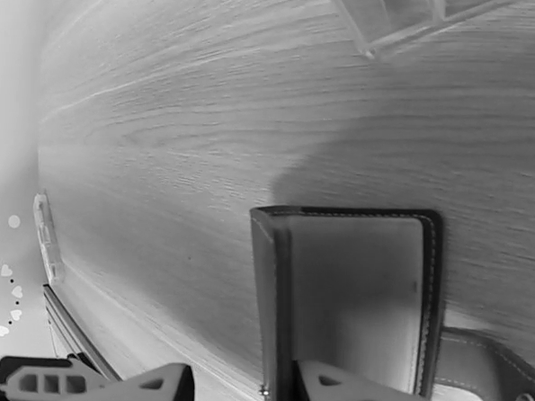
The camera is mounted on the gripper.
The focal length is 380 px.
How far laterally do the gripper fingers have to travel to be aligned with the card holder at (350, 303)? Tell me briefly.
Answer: Just about 0.038m to the right.
